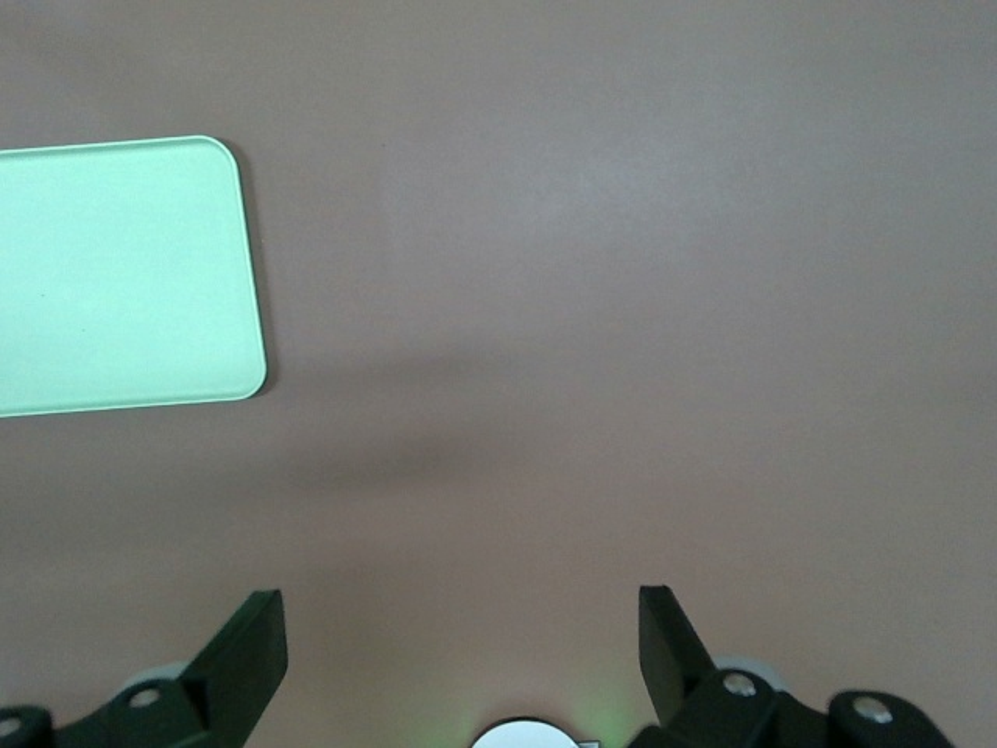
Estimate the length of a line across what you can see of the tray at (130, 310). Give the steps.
Actual size ≈ 26.5 cm
Edges: (115, 144), (134, 405)
Apparent size = √((134 − 115)² + (405 − 144)²) = 262 px
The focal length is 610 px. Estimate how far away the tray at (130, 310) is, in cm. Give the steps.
Depth = focal length × actual size / apparent size = 610 × 26.5 / 262 = 61.7 cm
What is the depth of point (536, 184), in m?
0.601
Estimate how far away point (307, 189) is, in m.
0.603
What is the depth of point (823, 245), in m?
0.610
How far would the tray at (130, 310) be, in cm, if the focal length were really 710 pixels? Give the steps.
Depth = focal length × actual size / apparent size = 710 × 26.5 / 262 = 71.8 cm
